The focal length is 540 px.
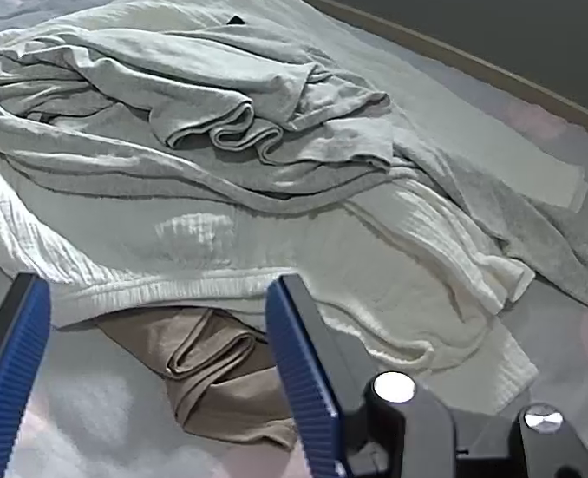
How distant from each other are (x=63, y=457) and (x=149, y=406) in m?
0.064

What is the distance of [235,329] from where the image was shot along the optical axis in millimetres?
341

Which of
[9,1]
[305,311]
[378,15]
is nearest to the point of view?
[305,311]

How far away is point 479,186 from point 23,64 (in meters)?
0.414

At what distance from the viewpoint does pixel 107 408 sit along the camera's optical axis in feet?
1.022

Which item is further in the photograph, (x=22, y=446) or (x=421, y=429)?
(x=22, y=446)

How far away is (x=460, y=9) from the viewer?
4.082 feet

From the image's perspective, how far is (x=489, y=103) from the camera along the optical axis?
532 mm

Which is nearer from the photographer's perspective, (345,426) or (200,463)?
(345,426)

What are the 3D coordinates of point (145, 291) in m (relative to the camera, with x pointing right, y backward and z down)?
(-0.095, -0.335, 0.035)

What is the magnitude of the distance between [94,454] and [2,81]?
1.082ft

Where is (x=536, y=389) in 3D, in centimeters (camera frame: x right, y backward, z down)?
(17.9, -34.6, 11.2)

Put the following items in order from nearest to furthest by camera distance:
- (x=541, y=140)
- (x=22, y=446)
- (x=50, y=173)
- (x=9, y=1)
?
(x=22, y=446)
(x=50, y=173)
(x=541, y=140)
(x=9, y=1)

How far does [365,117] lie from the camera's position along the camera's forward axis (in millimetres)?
408

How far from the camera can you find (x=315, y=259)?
36.0 centimetres

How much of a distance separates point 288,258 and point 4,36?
392mm

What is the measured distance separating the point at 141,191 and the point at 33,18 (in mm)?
394

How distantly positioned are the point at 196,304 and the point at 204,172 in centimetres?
9.1

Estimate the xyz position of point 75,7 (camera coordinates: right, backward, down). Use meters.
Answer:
(-0.276, -0.597, -0.298)

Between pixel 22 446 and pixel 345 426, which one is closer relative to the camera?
pixel 345 426

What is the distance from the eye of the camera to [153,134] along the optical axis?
15.61 inches

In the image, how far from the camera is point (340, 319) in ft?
1.118

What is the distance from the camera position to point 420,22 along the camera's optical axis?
1330 mm
